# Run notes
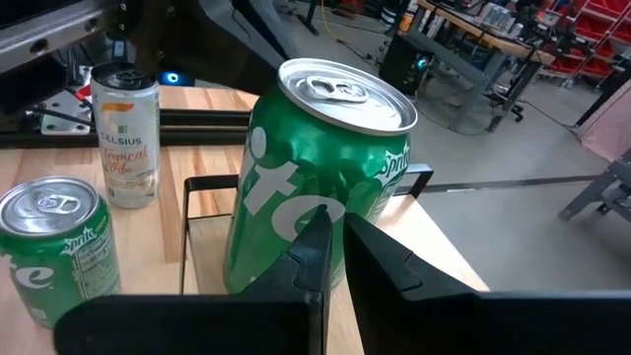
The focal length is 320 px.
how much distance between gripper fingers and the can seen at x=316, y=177 About 2.2 cm.
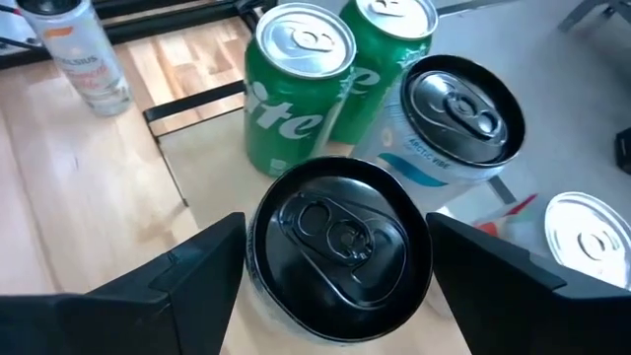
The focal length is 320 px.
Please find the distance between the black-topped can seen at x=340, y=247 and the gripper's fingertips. About 1.9 cm.
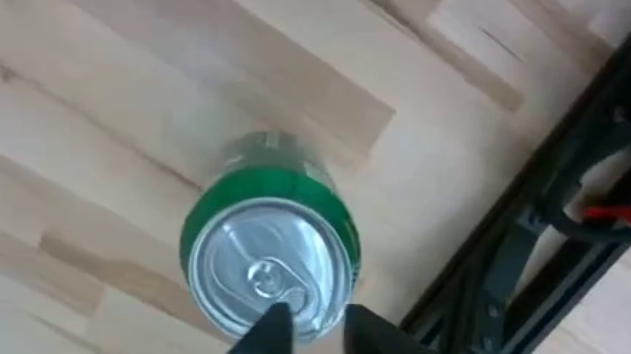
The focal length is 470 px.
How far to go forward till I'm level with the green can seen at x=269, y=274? About 4.2 cm.
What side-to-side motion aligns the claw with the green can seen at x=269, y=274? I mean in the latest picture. Left by 1.6 cm.
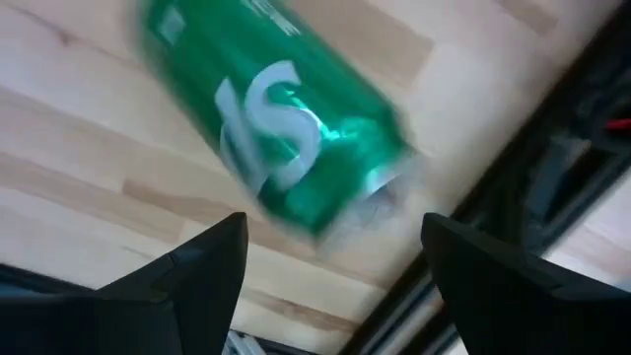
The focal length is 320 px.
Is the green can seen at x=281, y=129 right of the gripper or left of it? Left.
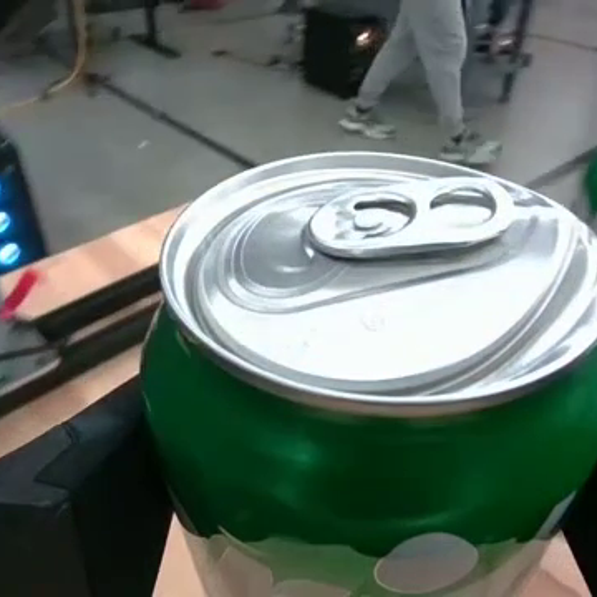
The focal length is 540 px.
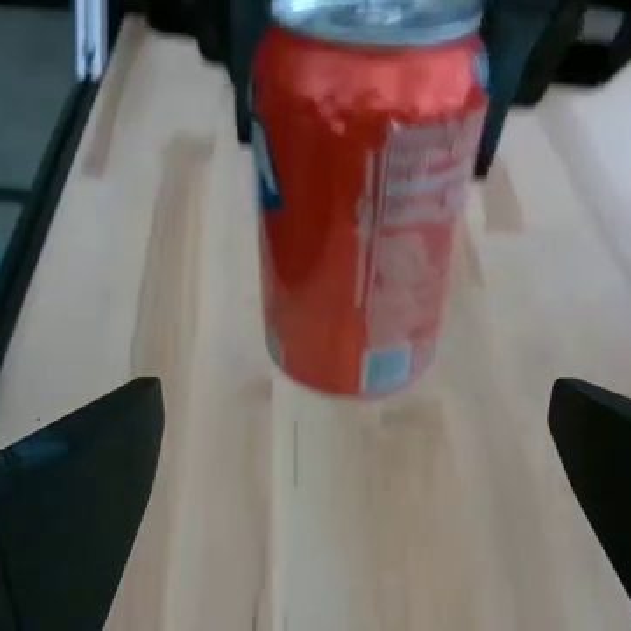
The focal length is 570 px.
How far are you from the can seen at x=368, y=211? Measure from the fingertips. About 6.1 cm.
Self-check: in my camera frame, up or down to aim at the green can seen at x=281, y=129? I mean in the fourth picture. Up.
